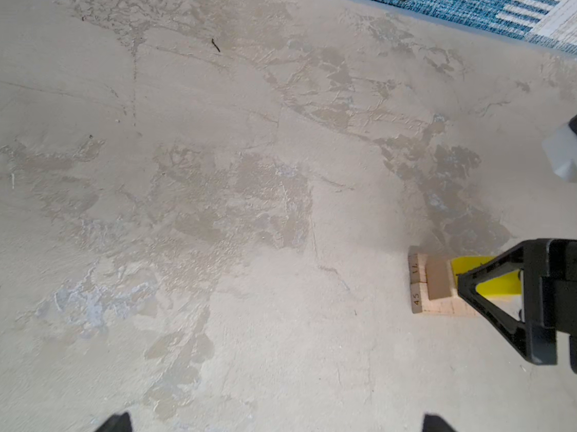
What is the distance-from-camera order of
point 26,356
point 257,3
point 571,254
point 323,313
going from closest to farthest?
point 571,254 → point 26,356 → point 323,313 → point 257,3

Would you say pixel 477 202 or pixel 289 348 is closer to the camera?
pixel 289 348

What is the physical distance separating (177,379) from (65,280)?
10.5cm

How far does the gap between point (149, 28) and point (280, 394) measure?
333 mm

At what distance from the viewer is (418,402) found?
296 millimetres

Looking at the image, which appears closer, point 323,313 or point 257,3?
point 323,313

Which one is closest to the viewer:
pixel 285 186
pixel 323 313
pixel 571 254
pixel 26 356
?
pixel 571 254

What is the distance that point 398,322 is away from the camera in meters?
0.31

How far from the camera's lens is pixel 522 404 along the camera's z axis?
12.79 inches

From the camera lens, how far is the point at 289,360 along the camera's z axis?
0.904ft

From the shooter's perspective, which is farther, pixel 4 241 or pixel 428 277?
pixel 428 277

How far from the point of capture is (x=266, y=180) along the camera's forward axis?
1.039 feet

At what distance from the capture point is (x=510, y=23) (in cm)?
51.2

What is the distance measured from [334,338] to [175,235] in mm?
153

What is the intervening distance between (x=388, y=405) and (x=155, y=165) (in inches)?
10.56

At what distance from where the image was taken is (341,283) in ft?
1.01

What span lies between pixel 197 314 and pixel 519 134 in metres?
0.43

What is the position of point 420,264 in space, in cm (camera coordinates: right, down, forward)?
(11.9, 4.1, 32.1)

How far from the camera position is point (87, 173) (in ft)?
0.90

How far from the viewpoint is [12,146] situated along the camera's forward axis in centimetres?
26.2

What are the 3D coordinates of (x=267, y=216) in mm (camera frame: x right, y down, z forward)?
(-20, 0, 306)

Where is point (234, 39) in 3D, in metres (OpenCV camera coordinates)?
(-0.058, -0.173, 0.355)

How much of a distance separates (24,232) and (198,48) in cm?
21.7
